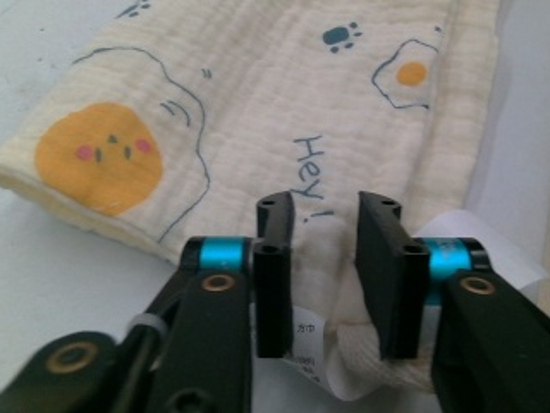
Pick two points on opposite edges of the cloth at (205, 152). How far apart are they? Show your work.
Physical size ≈ 14.0 cm
Edge pixels: (30, 116), (458, 206)
Size in the image = √((458 - 30)² + (206 - 116)²) = 437 px
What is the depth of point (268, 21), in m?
0.168
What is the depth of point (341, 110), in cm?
14.0
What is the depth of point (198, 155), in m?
0.134
